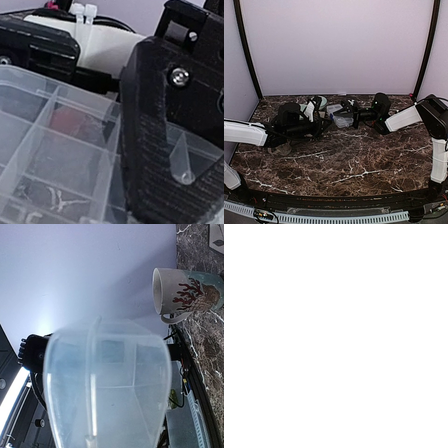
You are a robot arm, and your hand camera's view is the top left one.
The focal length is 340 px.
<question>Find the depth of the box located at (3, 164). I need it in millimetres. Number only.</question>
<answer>84</answer>
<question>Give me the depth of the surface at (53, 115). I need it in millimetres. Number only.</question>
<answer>110</answer>
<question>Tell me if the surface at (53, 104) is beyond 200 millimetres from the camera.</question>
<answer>No</answer>
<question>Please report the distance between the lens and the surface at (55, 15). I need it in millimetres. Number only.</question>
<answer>164</answer>
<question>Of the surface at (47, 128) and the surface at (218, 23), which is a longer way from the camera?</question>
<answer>surface at (218, 23)</answer>
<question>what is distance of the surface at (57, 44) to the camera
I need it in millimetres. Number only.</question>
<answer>145</answer>
